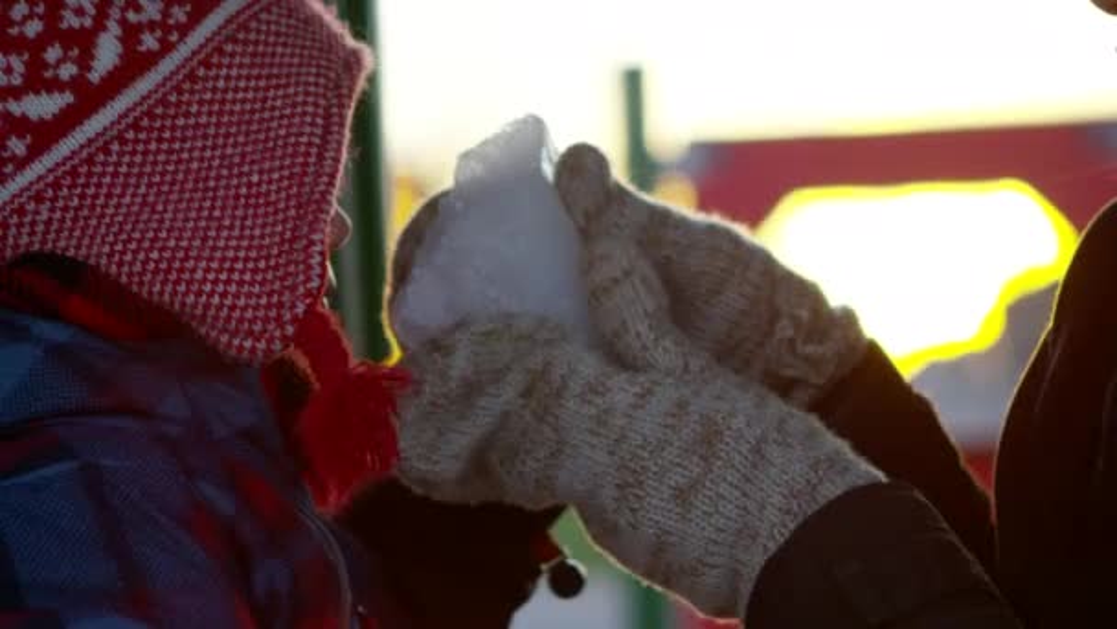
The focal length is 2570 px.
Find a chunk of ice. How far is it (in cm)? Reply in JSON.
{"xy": [496, 243], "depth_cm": 127.1}
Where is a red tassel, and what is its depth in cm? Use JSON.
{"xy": [344, 414], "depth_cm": 124.7}
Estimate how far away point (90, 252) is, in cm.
116.8
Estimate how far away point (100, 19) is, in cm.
117.6
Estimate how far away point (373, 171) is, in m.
1.826
